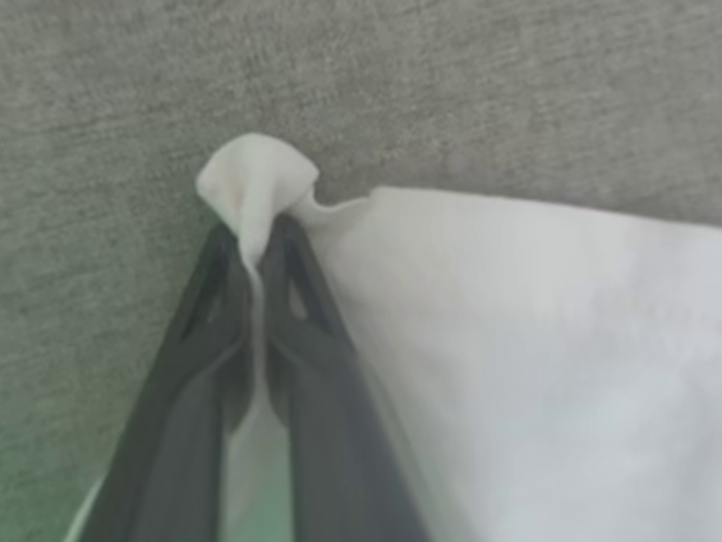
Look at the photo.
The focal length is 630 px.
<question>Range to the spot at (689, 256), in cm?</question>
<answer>approx. 9.9 cm</answer>
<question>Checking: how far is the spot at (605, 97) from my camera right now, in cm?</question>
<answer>approx. 9.3 cm</answer>
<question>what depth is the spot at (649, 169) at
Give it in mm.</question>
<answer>approx. 97 mm</answer>
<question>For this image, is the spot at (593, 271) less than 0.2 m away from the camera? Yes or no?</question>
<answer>yes</answer>
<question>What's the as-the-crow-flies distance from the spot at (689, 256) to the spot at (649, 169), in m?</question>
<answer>approx. 0.014 m</answer>
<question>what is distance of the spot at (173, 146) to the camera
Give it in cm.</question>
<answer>approx. 8.0 cm</answer>
